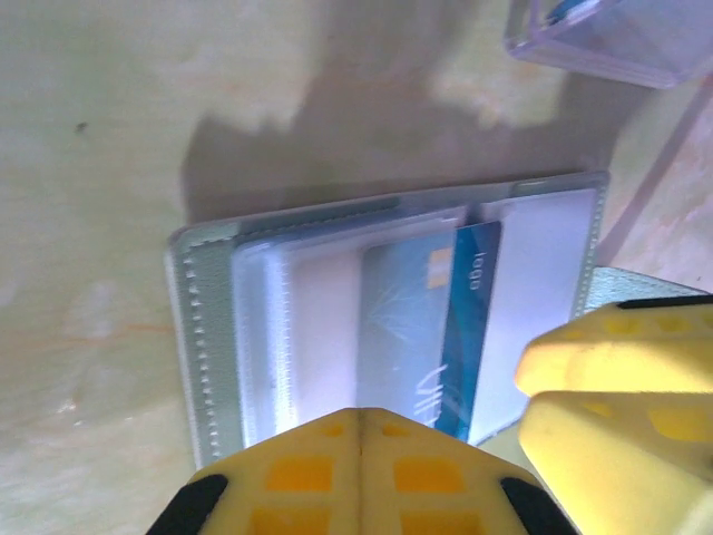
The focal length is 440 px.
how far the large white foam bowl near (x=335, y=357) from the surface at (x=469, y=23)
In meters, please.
Not in the image
